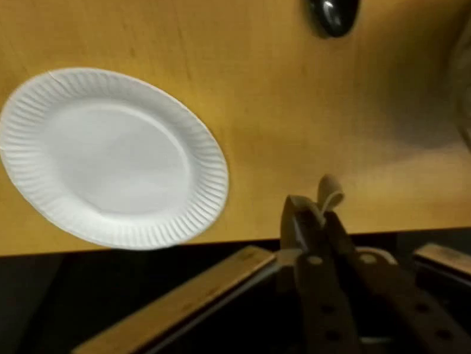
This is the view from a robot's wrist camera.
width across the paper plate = 0.22m
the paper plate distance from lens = 0.43m
